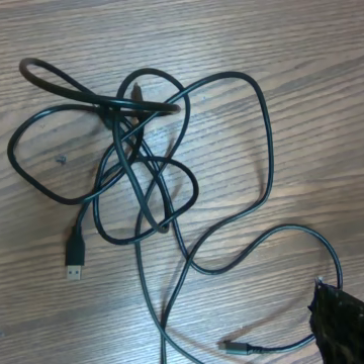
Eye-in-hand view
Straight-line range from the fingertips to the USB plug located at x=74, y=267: 233 mm.
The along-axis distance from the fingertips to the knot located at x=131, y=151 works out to 222 mm.
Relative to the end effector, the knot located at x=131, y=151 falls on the left.
